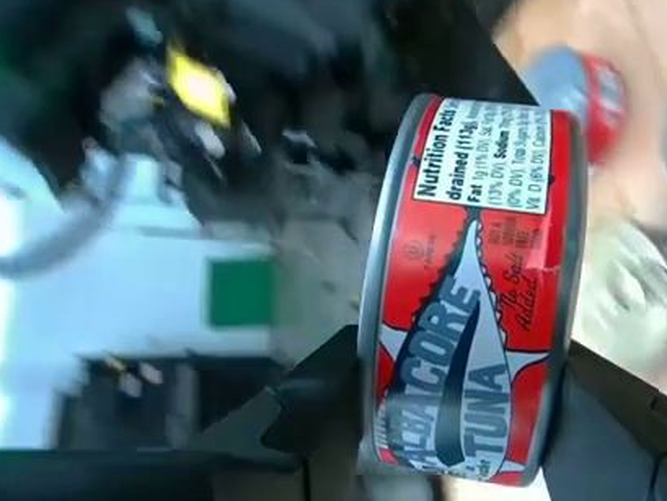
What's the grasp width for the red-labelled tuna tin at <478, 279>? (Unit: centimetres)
3.3 cm
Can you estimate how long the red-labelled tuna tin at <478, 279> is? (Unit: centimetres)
7.0 cm
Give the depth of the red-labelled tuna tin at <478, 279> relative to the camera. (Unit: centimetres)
8.3 cm
